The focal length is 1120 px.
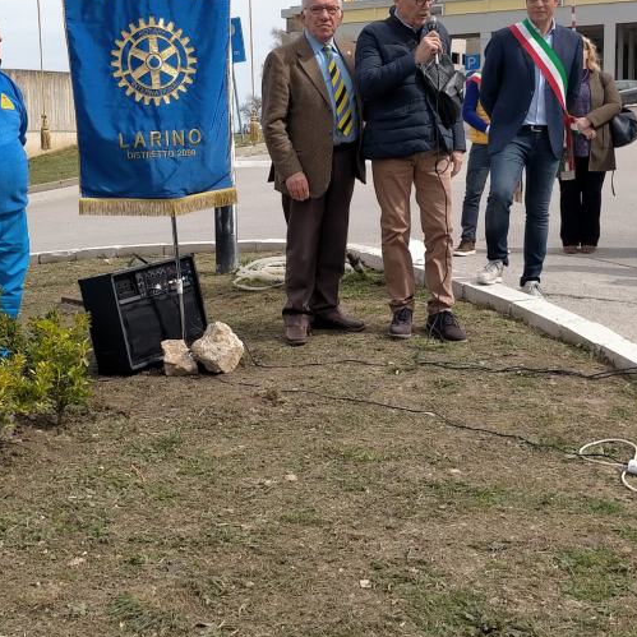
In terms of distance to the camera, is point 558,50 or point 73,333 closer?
point 73,333

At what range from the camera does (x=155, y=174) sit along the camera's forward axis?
5.97 m

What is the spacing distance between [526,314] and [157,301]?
2.33m

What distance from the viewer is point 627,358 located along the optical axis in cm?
576

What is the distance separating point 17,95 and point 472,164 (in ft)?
17.2

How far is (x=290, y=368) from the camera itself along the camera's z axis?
5.76 metres

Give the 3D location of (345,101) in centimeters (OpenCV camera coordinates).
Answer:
(15, -122, 622)

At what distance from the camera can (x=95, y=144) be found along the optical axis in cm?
594

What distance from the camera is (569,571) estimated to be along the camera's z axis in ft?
11.4

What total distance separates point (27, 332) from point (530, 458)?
2.84 meters

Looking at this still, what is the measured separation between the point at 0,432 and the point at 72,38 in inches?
92.9

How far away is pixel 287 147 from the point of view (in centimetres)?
611

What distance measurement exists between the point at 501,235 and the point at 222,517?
169 inches

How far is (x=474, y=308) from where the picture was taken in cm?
731

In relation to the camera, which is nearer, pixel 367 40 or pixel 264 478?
pixel 264 478

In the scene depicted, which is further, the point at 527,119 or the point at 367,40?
the point at 527,119

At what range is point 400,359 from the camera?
5.87m

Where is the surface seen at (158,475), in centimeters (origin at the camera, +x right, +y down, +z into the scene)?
(-60, 59, 420)

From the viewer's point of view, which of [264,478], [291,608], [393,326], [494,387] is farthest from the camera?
[393,326]

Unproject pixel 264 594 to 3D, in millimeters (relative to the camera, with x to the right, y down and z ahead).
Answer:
(-157, 796, 3279)

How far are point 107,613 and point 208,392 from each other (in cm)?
222

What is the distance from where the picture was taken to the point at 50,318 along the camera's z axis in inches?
192

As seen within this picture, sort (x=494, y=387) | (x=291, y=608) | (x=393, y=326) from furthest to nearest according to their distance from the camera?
1. (x=393, y=326)
2. (x=494, y=387)
3. (x=291, y=608)
